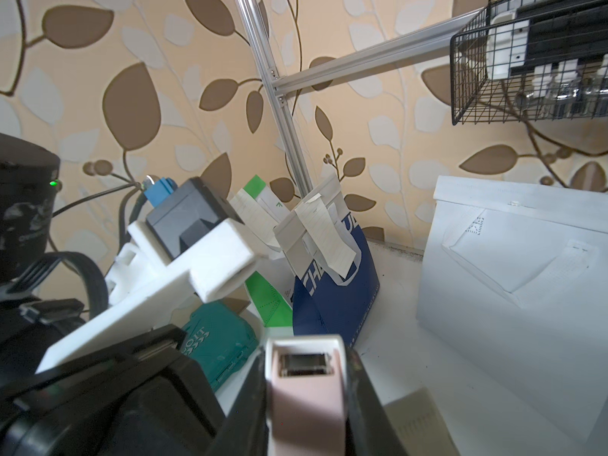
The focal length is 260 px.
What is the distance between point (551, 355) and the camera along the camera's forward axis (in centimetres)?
30.1

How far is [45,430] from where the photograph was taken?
0.274ft

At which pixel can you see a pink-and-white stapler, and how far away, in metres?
(305, 387), 0.072 metres

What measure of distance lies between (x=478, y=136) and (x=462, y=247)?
194mm

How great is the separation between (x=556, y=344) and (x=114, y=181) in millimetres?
711

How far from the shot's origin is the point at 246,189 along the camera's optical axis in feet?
1.847

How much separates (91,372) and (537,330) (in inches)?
16.68

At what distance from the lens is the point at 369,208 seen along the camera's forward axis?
0.678 m

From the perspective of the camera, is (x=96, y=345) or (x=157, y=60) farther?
(x=157, y=60)

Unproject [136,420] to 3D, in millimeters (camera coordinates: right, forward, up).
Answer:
(-66, 101, -71)

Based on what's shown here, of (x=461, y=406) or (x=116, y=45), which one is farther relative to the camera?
(x=116, y=45)

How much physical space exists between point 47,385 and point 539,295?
0.427 metres

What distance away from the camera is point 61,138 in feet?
1.392

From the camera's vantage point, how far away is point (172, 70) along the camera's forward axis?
520 millimetres

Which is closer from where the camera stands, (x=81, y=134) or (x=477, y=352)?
(x=477, y=352)

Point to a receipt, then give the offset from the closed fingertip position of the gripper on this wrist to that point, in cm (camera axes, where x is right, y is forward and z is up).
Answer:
[326, 240], offset (3.7, 31.8, 3.0)

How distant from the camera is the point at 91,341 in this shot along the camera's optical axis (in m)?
0.115

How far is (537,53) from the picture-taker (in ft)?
0.768

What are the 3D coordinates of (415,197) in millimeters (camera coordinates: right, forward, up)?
(248, 572, 65)
